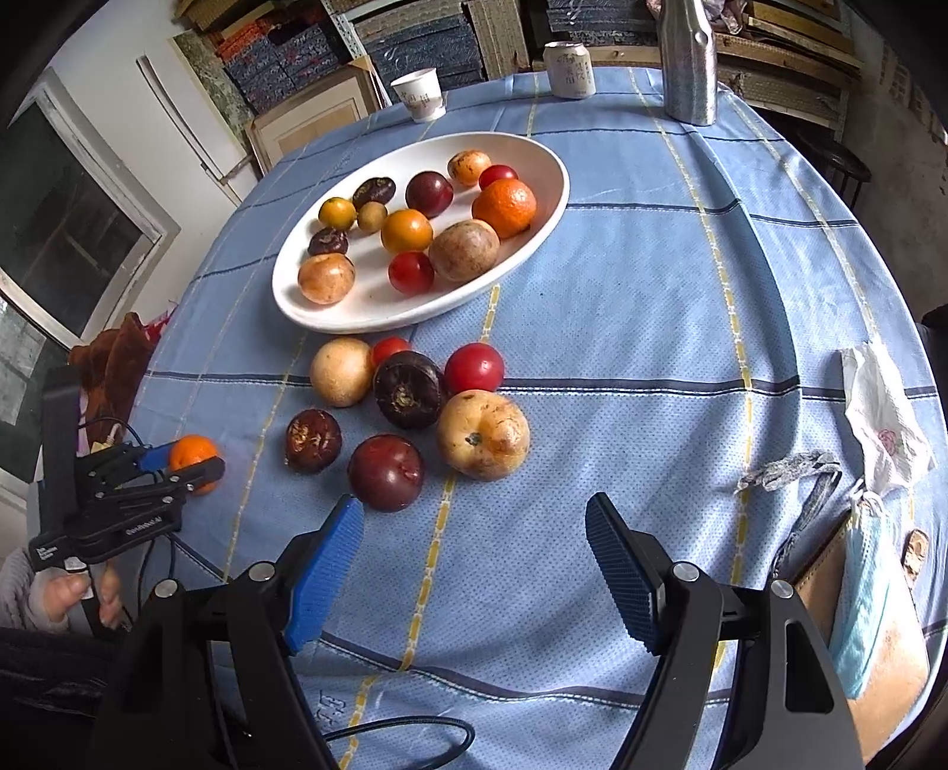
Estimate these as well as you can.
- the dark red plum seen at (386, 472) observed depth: 16.5 cm.
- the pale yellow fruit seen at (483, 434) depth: 16.2 cm.
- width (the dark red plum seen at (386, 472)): 3.8 cm.
